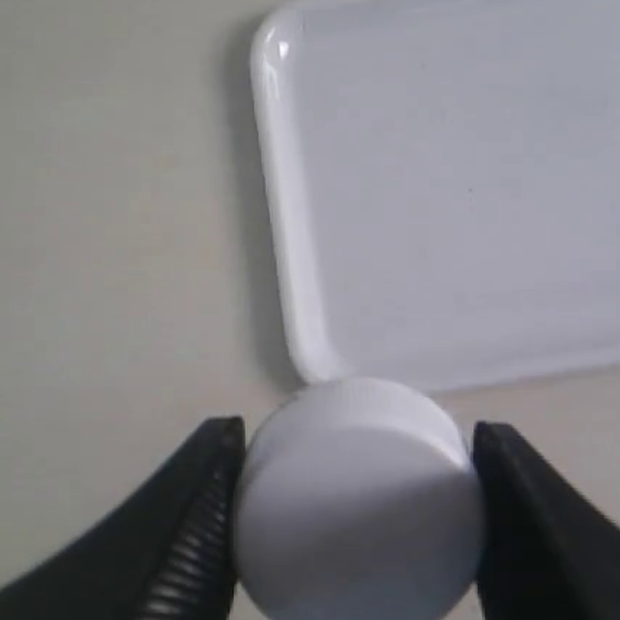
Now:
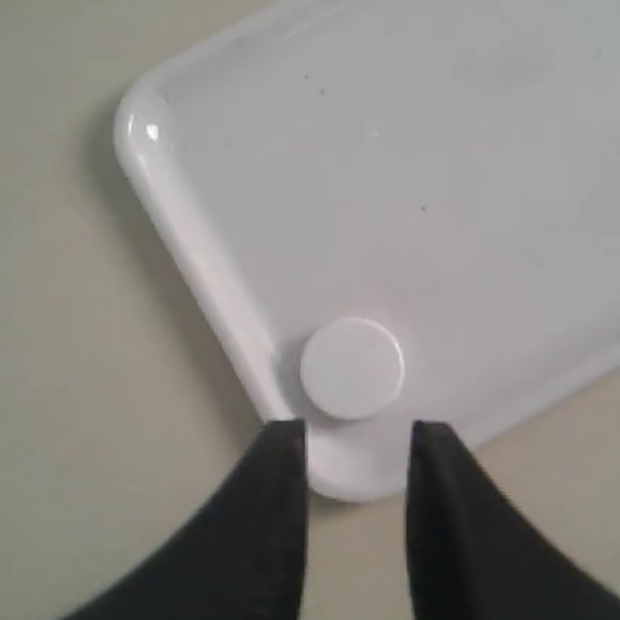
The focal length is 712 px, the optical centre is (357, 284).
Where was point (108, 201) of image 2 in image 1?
[228, 91]
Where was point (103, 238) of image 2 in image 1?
[214, 119]
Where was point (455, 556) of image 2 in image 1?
on the gripper
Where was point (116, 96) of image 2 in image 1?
[266, 13]
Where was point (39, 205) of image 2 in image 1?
[176, 75]
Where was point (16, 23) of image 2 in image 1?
out of view
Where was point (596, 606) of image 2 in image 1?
on the gripper
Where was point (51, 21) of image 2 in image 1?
out of view
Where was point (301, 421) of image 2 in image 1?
on the gripper
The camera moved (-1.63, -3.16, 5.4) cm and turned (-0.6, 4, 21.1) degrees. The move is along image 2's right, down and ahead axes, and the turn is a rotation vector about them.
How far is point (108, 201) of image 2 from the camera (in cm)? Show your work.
In image 1: (228, 91)
Lens distortion: small
Without the rotation = (228, 91) rotated by (0.6, -4, -21.1) degrees = (113, 149)
Shift in y = 149 − 201 = -52 px
Pixels from centre = 149 − 284 = -135 px
Depth = (focal length × move down − pixels from centre × move ahead) / shift = (712 × (-3.16) − (-135) × 5.4) / (-52) = (-2249.92 − (-729)) / (-52) = -1520.92 / (-52) = 29.2 cm
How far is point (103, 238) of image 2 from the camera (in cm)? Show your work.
In image 1: (214, 119)
Lens distortion: small
Without the rotation = (214, 119) rotated by (0.6, -4, -21.1) degrees = (110, 181)
Shift in y = 181 − 238 = -57 px
Pixels from centre = 181 − 284 = -103 px
Depth = (focal length × move down − pixels from centre × move ahead) / shift = (712 × (-3.16) − (-103) × 5.4) / (-57) = (-2249.92 − (-556.2)) / (-57) = -1693.72 / (-57) = 29.7 cm
